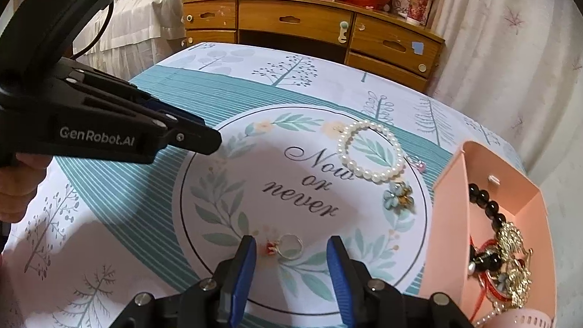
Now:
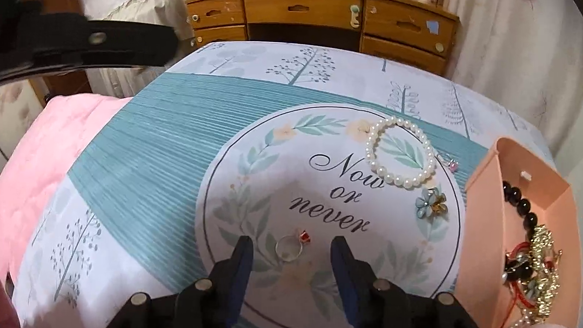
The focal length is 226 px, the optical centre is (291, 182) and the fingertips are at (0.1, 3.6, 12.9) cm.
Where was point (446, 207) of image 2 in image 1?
[412, 200]
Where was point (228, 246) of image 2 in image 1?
[203, 223]
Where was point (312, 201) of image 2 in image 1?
[285, 186]
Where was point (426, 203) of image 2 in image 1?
[393, 195]
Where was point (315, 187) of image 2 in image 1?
[288, 174]
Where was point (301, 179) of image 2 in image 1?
[275, 167]
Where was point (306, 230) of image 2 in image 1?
[277, 211]
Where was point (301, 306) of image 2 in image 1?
[271, 283]
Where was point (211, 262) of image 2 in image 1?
[185, 237]
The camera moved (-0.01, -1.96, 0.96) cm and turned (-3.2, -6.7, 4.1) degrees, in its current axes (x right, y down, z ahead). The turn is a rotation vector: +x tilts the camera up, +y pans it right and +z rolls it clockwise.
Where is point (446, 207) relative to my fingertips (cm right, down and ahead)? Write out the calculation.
In image 1: (412, 200)
Lens distortion: too large to triangulate
Estimated depth ~ 13.2 cm
Right of the camera ~ 10.9 cm
Down from the camera ~ 1.8 cm
Offset = (right, down, depth) - fingertips = (10.9, 1.8, 13.2) - (0.1, 3.6, 12.9) = (10.8, -1.8, 0.3) cm
Between the fingers? no
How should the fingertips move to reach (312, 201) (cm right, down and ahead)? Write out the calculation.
In image 1: (285, 186)
Lens distortion: small
With the camera's turn undone = (285, 186) rotated by (3.2, 6.7, -4.1) degrees = (311, 173)
Disparity in y = 173 - 201 = -28 px
Pixels from centre = 173 - 182 = -9 px
Depth = (focal length * move down - pixels from centre * move ahead) / disparity = (226 * (-1.96) - (-9) * 0.96) / (-28) = (-442.96 - (-8.64)) / (-28) = -434.32 / (-28) = 15.5 cm
Right of the camera = (x - centre x) * depth / focal length = (312 - 291) * 15.5 / 226 = 1.4 cm
Down from the camera = (y - centre y) * depth / focal length = (201 - 182) * 15.5 / 226 = 1.3 cm
Offset = (right, down, depth) - fingertips = (1.4, 1.3, 15.5) - (0.1, 3.6, 12.9) = (1.3, -2.3, 2.6) cm
Between the fingers? no
